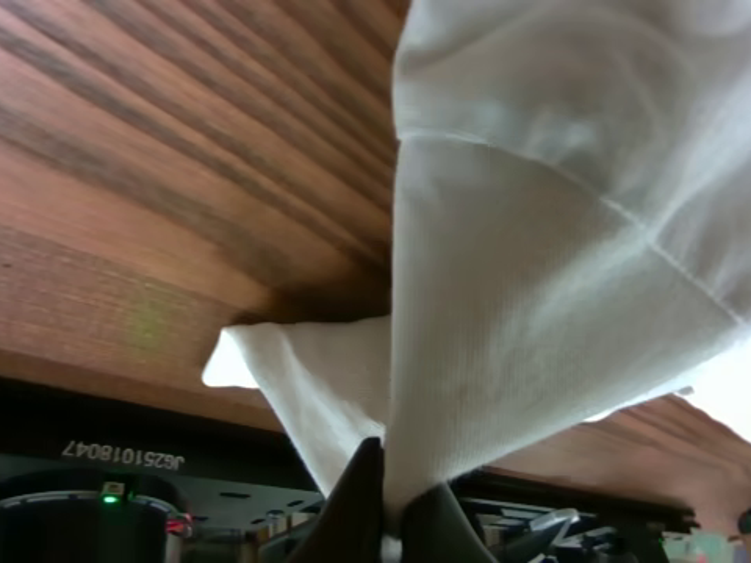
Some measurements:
With respect to the gripper tips, the lateral displacement of the white cloth near <648, 202> is 2.8 inches right.
The depth of the white cloth near <648, 202> is 5.6 inches.
In image space, the end effector points at the white cloth near <648, 202> after moving up.
